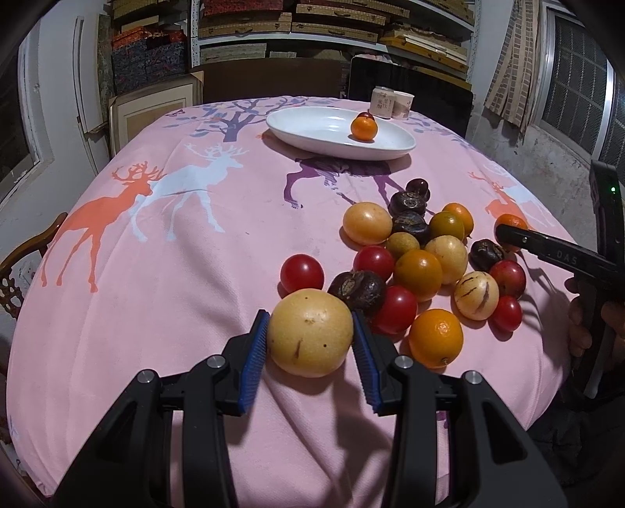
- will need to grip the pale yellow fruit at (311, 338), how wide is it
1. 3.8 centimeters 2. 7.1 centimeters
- 1. 3.8 centimeters
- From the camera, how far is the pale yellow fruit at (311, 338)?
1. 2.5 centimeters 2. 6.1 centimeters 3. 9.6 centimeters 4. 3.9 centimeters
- 3. 9.6 centimeters
